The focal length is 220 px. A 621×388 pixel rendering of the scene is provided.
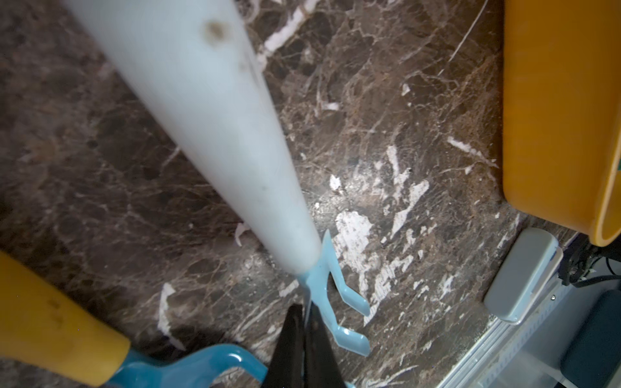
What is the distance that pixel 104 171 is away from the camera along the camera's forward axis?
88mm

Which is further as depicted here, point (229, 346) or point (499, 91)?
point (499, 91)

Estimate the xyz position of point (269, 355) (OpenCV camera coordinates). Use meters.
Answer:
(-0.023, 0.104, 0.148)

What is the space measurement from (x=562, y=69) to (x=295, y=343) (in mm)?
218

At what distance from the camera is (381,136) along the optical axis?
0.14 meters

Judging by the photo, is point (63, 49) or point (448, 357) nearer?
point (63, 49)

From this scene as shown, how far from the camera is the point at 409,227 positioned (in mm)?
173

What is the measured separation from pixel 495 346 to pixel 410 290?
25.0 cm

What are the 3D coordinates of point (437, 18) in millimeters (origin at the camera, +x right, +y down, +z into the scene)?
(82, -100, 133)

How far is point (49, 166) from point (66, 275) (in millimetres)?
44

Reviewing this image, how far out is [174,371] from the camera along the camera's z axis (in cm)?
11.0

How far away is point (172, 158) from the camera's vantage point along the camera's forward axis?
0.317ft

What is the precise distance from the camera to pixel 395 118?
140 mm

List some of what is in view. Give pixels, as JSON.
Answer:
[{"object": "handle", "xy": [208, 111]}]

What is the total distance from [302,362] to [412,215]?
137 millimetres

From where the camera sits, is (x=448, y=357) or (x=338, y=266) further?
(x=448, y=357)

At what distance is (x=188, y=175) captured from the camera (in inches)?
3.96

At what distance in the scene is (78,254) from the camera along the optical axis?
0.09 m
